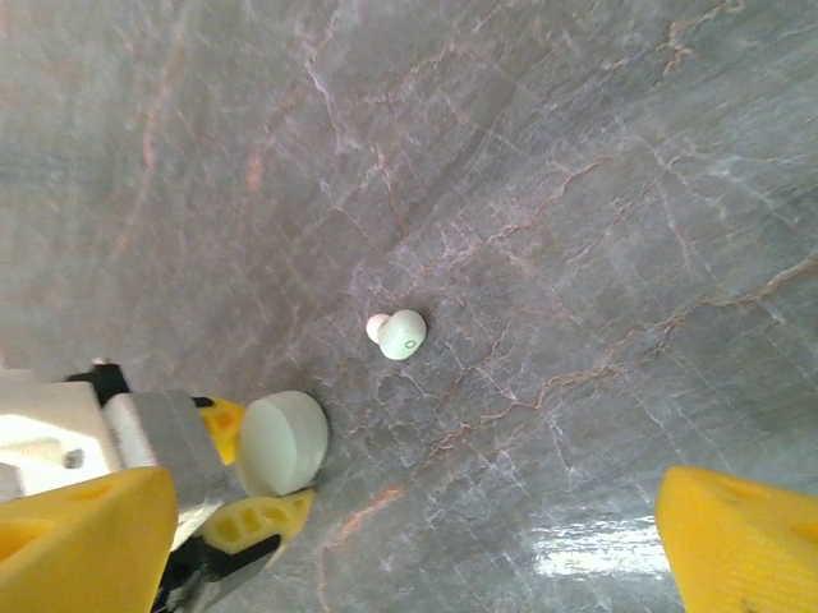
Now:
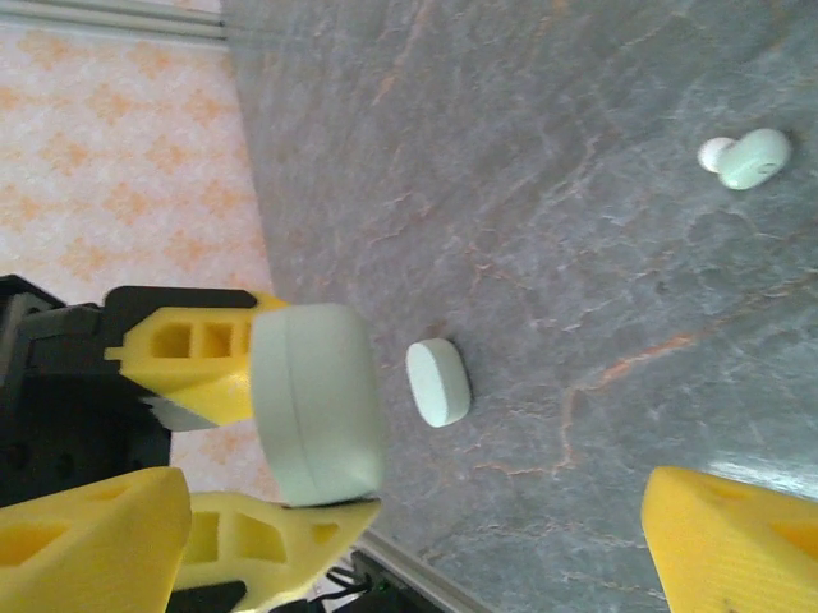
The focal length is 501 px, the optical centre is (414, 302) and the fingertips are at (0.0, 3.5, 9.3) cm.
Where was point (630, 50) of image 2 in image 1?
[310, 233]
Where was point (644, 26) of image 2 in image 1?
[316, 214]
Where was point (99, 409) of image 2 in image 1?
out of view
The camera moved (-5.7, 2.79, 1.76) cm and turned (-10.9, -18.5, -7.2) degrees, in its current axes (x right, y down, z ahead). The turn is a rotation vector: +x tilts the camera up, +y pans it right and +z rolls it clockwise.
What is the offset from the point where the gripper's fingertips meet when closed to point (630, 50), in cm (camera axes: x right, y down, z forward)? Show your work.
Match in image 1: (310, 233)
Lens distortion: small
Corrected for the turn = (310, 233) rotated by (10.9, 18.5, 7.2) degrees = (489, 130)
Shift in x = 489 − 630 = -141 px
Pixels from centre = 489 − 414 = 75 px
Depth = (focal length × move right − pixels from centre × move ahead) / shift = (501 × (-5.7) − 75 × 1.76) / (-141) = (-2855.7 − 132) / (-141) = -2987.7 / (-141) = 21.2 cm
Right of the camera ≈ 9.3 cm
Down from the camera ≈ -10.8 cm
From the fingertips = (right, down, depth) − fingertips = (9.3, -10.8, 21.2) − (0.0, 3.5, 9.3) = (9.3, -14.3, 11.9) cm
Between the fingers? no
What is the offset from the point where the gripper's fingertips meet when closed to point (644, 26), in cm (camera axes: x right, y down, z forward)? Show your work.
Match in image 1: (316, 214)
Lens distortion: small
Corrected for the turn = (316, 214) rotated by (10.9, 18.5, 7.2) degrees = (497, 110)
Shift in x = 497 − 644 = -147 px
Pixels from centre = 497 − 414 = 83 px
Depth = (focal length × move right − pixels from centre × move ahead) / shift = (501 × (-5.7) − 83 × 1.76) / (-147) = (-2855.7 − 146.08) / (-147) = -3001.78 / (-147) = 20.4 cm
Right of the camera ≈ 9.6 cm
Down from the camera ≈ -11.4 cm
From the fingertips = (right, down, depth) − fingertips = (9.6, -11.4, 20.4) − (0.0, 3.5, 9.3) = (9.6, -14.9, 11.1) cm
Between the fingers? no
